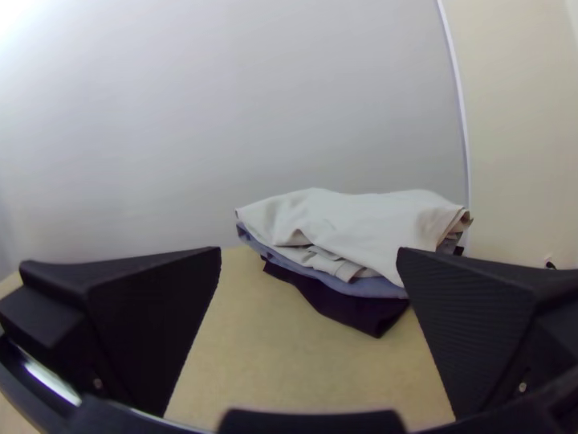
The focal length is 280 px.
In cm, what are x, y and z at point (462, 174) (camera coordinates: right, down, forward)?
(48.9, -10.8, 66.2)

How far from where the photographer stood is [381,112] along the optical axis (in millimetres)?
598

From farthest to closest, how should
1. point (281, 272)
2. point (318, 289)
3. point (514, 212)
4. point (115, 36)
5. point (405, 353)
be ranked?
point (514, 212) > point (115, 36) > point (281, 272) > point (318, 289) > point (405, 353)

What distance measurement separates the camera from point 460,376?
0.058 m

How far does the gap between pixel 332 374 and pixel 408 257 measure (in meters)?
0.182

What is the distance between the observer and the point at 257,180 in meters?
0.624

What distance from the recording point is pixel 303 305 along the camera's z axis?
340 millimetres

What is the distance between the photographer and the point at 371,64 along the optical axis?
0.564 m

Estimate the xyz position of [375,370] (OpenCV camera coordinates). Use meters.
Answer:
(0.073, 0.142, 0.213)

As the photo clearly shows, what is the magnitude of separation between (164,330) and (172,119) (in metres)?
0.608

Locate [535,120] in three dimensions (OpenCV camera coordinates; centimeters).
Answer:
(56.3, -20.2, 41.1)

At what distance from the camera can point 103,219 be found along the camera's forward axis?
2.047 feet

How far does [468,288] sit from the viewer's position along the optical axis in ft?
0.191

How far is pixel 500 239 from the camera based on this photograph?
2.032 feet

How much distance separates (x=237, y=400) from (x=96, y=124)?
68.6 centimetres

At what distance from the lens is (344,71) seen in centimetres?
56.6

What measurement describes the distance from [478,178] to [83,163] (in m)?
1.091

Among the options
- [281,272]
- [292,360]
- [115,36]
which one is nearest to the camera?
[292,360]

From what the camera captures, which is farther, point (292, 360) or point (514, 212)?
point (514, 212)

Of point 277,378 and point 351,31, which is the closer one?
point 277,378

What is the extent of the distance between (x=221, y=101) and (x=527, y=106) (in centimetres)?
72.0

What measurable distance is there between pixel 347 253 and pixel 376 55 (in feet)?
1.730

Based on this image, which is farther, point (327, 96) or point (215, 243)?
point (215, 243)
